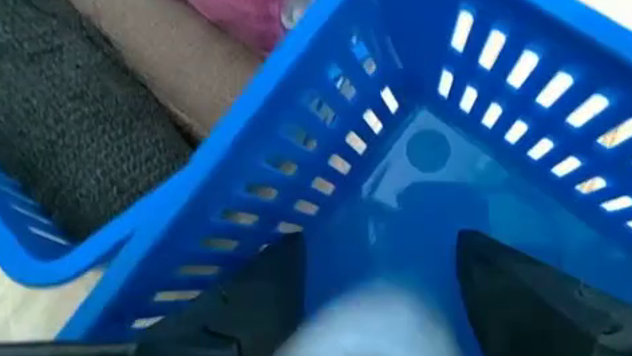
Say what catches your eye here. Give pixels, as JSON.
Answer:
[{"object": "small white bottle", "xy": [359, 331]}]

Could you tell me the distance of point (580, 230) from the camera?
0.129 metres

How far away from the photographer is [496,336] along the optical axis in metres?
0.084

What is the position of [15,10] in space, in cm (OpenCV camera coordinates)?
(-7.4, -4.1, 11.0)

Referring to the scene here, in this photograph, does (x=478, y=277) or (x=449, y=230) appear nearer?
(x=478, y=277)

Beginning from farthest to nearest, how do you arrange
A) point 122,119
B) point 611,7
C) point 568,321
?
point 611,7 → point 122,119 → point 568,321

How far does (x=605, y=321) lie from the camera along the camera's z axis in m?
0.059

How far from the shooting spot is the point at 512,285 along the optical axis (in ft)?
0.252

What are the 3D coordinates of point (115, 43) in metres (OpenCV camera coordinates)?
(-0.064, -0.043, 0.142)

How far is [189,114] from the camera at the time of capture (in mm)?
136

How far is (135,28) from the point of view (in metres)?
0.141

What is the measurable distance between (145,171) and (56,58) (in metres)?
0.037

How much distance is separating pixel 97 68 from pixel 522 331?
0.380 feet

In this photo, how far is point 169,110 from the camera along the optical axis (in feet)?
0.453

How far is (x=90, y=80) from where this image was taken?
0.111m

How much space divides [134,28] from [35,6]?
3.1 cm

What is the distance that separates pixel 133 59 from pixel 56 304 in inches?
3.06

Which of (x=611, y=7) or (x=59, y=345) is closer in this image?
(x=59, y=345)
